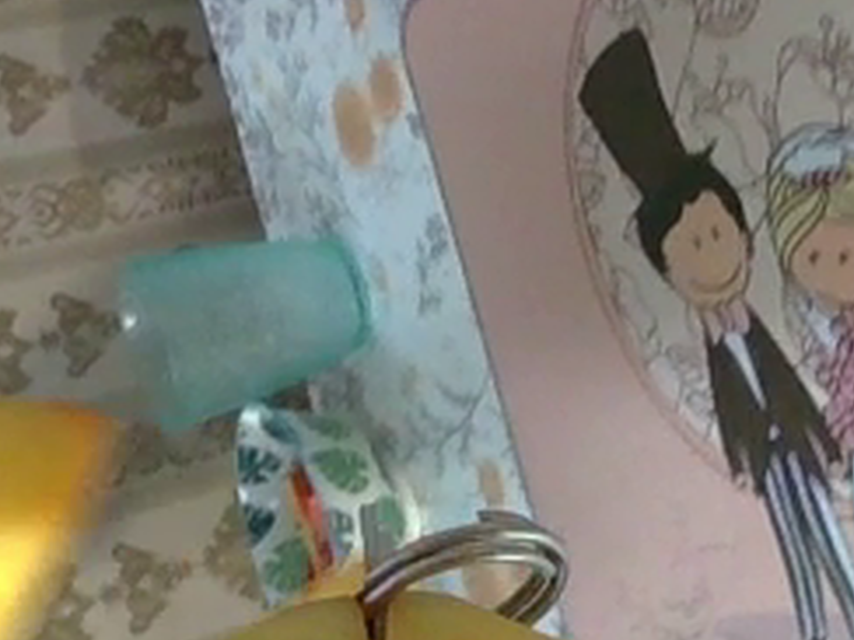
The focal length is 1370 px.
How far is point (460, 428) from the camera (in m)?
0.560
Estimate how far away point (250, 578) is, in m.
0.764
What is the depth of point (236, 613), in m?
0.754
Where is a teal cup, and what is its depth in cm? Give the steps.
Location: (229, 323)
Edge pixels: (223, 247), (271, 393)
Size in pixels = √((271 − 223)² + (393 − 247)²) = 154 px
Physical size ≈ 6.8 cm
Distance = focal length × physical size ÷ size in pixels = 1370 × 6.8 ÷ 154 = 60.5 cm
